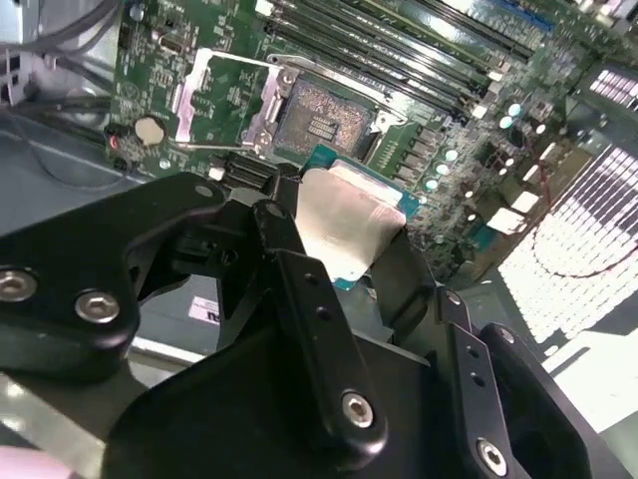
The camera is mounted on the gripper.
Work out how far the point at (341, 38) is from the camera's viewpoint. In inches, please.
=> 9.7 inches
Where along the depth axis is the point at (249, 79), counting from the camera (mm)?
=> 263 millimeters
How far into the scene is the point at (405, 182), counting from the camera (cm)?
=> 29.9 centimeters
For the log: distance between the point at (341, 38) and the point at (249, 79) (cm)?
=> 6.5 centimeters
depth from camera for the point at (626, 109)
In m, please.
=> 0.224 meters
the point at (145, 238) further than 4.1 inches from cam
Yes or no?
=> no
